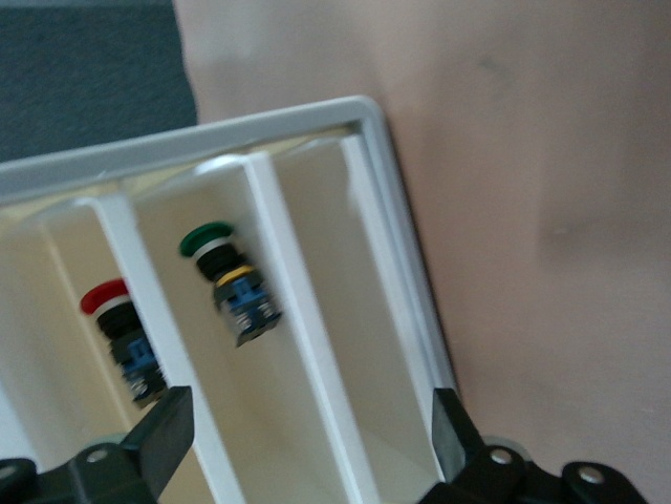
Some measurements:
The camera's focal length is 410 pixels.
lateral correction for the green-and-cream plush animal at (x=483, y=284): not in this picture
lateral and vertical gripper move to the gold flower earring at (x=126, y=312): gold flower earring not visible
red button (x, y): (x=113, y=315)
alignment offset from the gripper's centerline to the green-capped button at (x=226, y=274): 6.2 centimeters to the left and 4.2 centimeters up
